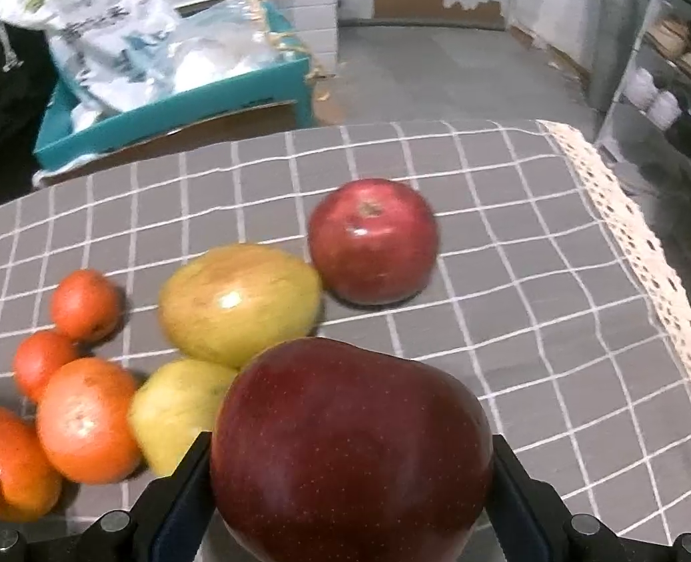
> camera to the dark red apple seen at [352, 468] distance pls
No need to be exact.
roughly 7 centimeters
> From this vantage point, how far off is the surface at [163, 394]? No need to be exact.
roughly 15 centimeters
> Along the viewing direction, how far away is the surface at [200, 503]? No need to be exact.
roughly 8 centimeters
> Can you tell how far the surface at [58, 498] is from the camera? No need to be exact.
roughly 17 centimeters
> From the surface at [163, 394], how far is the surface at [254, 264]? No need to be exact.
roughly 7 centimeters
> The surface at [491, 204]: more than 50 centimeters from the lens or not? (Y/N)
N
